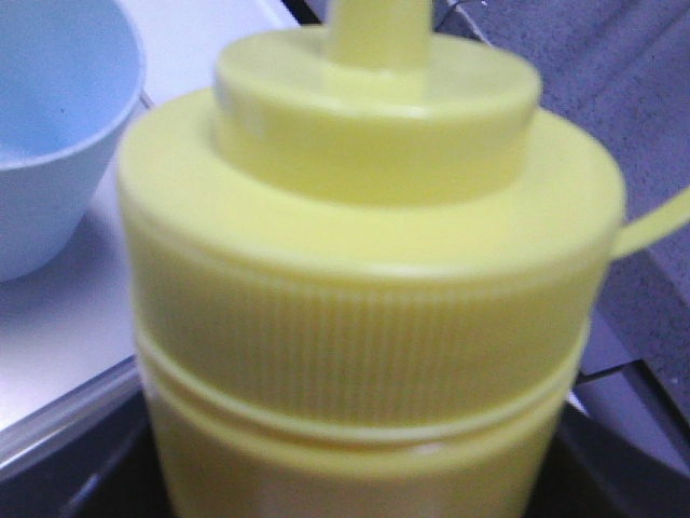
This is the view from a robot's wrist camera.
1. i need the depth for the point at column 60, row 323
Looking through the camera, the point at column 60, row 323 is about 17.4 cm away.
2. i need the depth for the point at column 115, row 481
Looking through the camera, the point at column 115, row 481 is about 6.3 cm away.
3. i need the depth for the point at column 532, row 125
Looking through the camera, the point at column 532, row 125 is about 7.4 cm away.
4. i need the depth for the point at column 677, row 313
Looking through the camera, the point at column 677, row 313 is about 27.3 cm away.
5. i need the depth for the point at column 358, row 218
Looking through the camera, the point at column 358, row 218 is about 5.2 cm away.
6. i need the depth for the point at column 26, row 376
Looking through the camera, the point at column 26, row 376 is about 16.2 cm away.
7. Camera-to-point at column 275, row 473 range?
The depth of the point at column 275, row 473 is 5.9 cm.
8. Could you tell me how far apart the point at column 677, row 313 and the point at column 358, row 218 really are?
The distance of the point at column 677, row 313 from the point at column 358, row 218 is about 28.1 cm.
